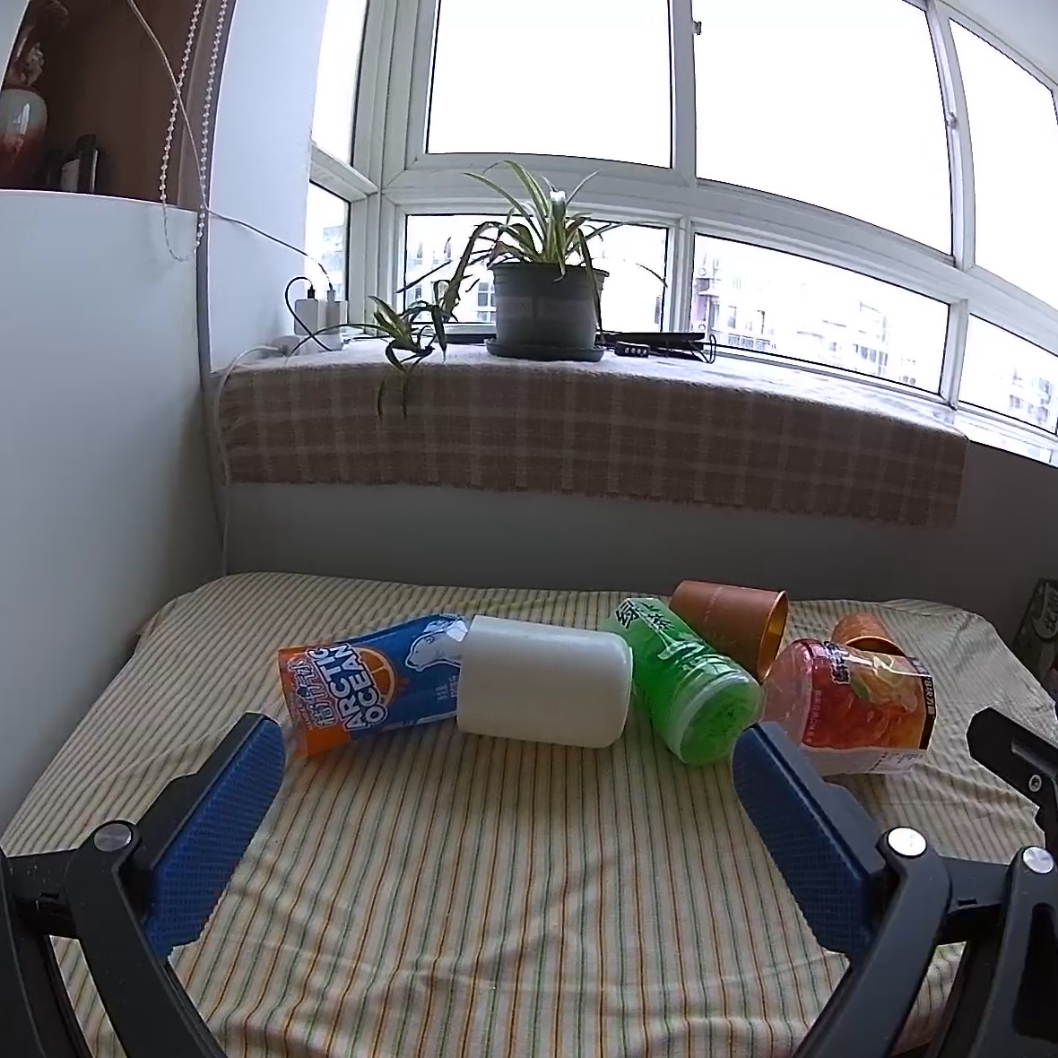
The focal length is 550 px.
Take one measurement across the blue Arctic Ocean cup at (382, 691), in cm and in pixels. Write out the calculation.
Physical span: about 5.8 cm
Opposite edges: (370, 634), (391, 730)
Apparent span = sqrt((391 - 370)^2 + (730 - 634)^2) = 98 px
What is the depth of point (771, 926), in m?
0.204
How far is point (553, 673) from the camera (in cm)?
30.0
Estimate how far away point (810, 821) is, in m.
0.072
